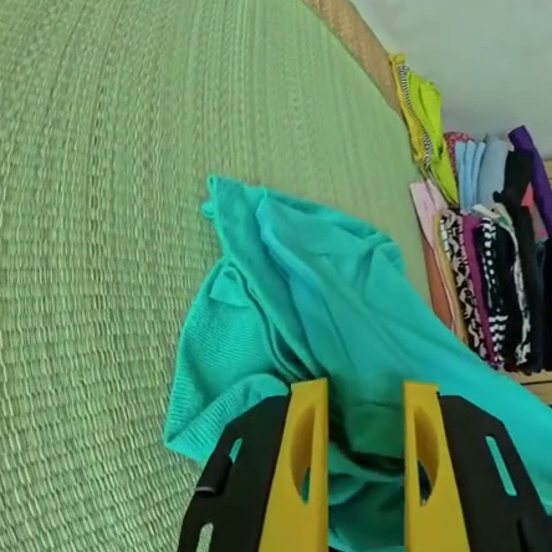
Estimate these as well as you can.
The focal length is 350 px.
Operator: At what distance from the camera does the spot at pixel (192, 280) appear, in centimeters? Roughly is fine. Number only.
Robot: 31
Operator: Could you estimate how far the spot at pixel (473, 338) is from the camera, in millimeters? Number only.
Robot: 985
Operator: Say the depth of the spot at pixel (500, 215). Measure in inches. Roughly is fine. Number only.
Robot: 41
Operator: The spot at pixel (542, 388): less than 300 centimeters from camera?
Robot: yes
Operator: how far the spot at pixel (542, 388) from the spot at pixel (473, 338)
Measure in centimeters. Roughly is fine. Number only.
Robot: 170
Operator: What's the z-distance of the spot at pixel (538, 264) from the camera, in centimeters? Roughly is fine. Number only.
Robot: 143
